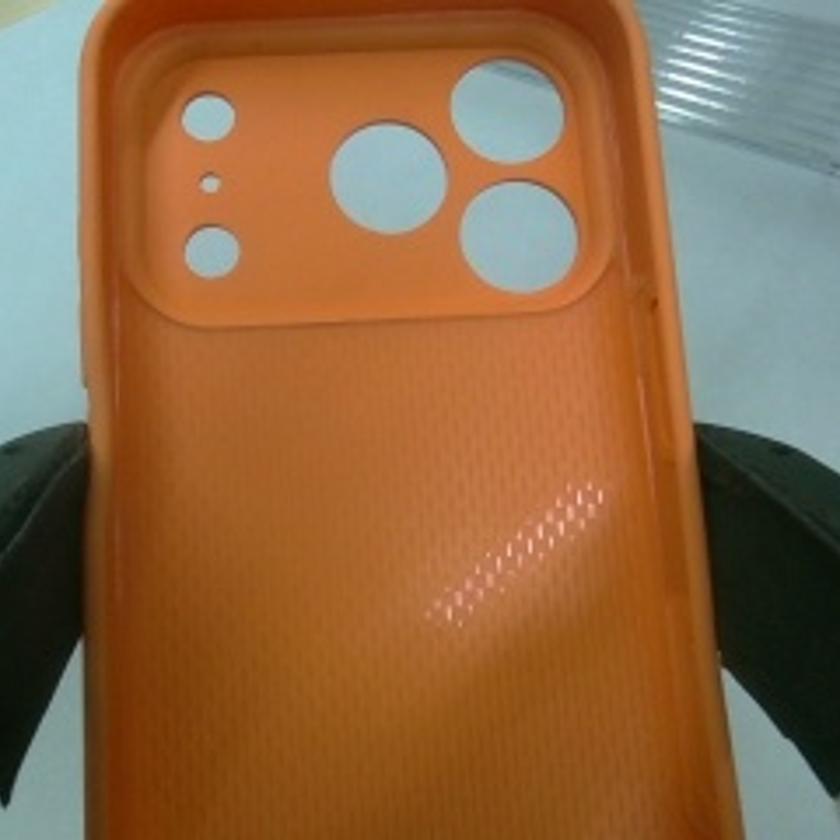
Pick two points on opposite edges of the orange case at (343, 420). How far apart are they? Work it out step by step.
Actual size ≈ 6.7 cm
Opposite edges: (91, 423), (686, 416)
Size in pixels = √((686 − 91)² + (423 − 416)²) = 595 px
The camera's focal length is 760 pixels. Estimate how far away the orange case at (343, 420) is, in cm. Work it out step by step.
Depth = focal length × actual size / size in pixels = 760 × 6.7 / 595 = 8.6 cm
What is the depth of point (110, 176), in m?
0.092
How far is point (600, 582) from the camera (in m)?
0.089
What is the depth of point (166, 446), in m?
0.091
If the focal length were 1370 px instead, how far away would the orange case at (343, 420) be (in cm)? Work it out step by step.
Depth = focal length × actual size / size in pixels = 1370 × 6.7 / 595 = 15.4 cm
